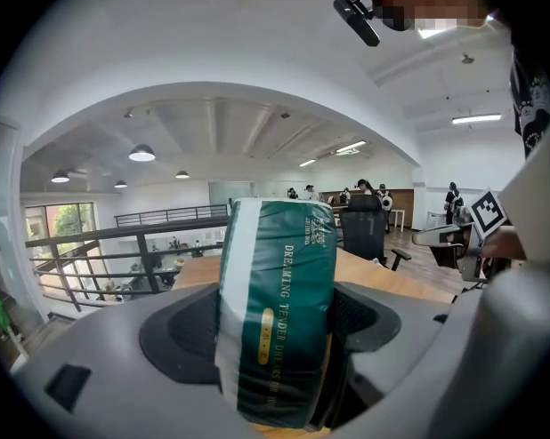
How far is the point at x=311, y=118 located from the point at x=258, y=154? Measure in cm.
347.0 cm
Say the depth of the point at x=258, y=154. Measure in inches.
250.5 in
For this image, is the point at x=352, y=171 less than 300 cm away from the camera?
no
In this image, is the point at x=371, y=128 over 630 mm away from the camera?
yes
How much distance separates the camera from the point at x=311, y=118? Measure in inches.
137.4 in
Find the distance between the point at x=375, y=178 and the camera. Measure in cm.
456.3 cm
